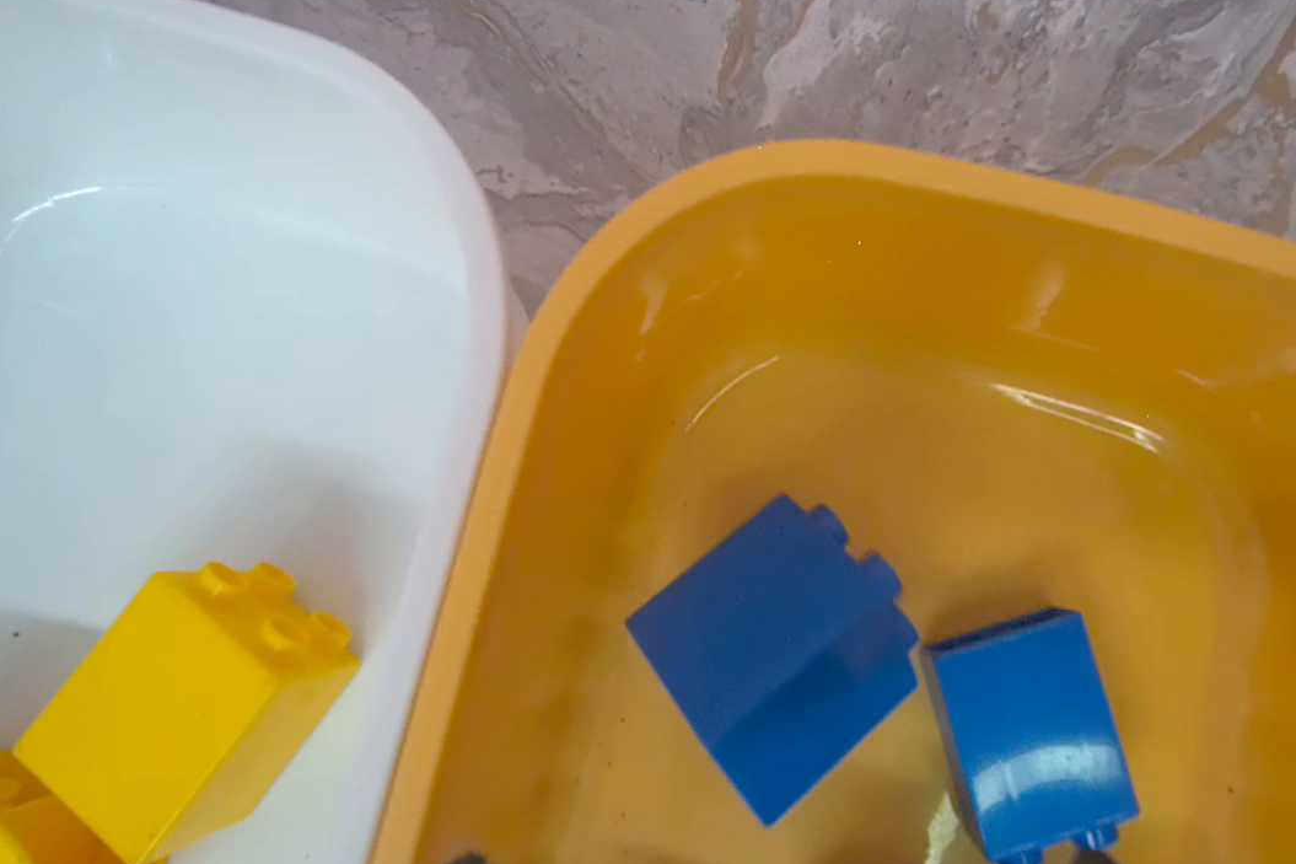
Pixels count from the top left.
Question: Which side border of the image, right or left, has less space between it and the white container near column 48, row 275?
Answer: left

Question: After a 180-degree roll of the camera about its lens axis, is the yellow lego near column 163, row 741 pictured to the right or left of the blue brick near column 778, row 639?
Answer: right

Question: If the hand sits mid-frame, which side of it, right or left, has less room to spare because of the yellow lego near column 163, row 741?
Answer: left

